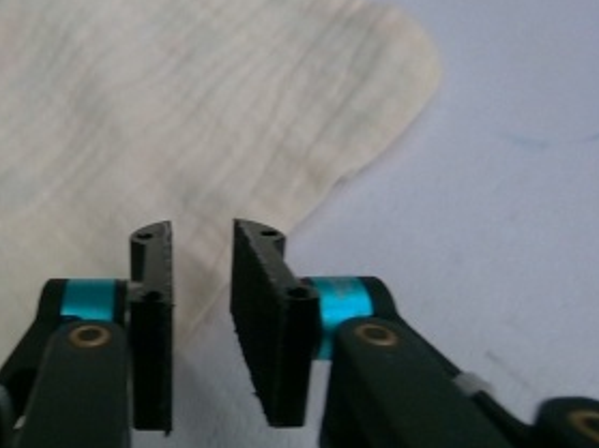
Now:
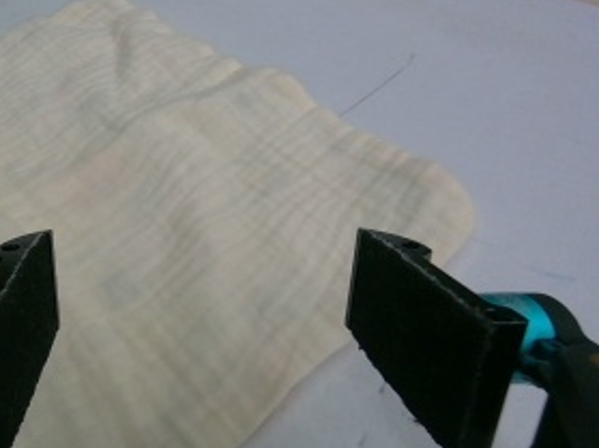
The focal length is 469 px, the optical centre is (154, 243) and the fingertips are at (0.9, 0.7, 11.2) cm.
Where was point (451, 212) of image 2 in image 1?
[415, 65]
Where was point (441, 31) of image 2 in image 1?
out of view
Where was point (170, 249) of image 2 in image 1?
[72, 136]
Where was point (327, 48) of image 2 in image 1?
out of view
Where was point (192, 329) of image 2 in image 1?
[100, 231]
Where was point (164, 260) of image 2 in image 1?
[64, 150]
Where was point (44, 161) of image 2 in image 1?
out of view
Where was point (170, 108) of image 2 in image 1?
out of view
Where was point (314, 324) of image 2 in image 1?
[251, 211]
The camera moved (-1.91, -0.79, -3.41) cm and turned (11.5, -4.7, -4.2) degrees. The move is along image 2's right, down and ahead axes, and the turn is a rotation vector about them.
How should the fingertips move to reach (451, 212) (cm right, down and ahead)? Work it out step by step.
In image 1: (415, 65)
Lens distortion: small
With the camera's turn undone = (415, 65) rotated by (-11.5, 4.7, 4.2) degrees = (462, 181)
Parallax in y = 181 - 212 = -31 px
Pixels from centre = 181 - 243 = -62 px
Depth = (focal length × move down - pixels from centre × move ahead) / parallax = (469 × (-0.79) - (-62) × (-3.41)) / (-31) = (-370.51 - 211.42) / (-31) = -581.93 / (-31) = 18.8 cm
Right of the camera ≈ 12.1 cm
Down from the camera ≈ -1.3 cm
Offset = (right, down, depth) - fingertips = (12.1, -1.3, 18.8) - (0.9, 0.7, 11.2) = (11.2, -2.0, 7.6) cm
Is that point where the fingertips would close? no
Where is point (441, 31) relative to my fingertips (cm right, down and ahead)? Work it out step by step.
In image 1: out of view, so can't triangulate
Estimated depth ≈ 26.8 cm
Right of the camera ≈ 16.6 cm
Down from the camera ≈ -12.3 cm
Offset = (right, down, depth) - fingertips = (16.6, -12.3, 26.8) - (0.9, 0.7, 11.2) = (15.7, -13.0, 15.6) cm
Is that point where the fingertips would close? no
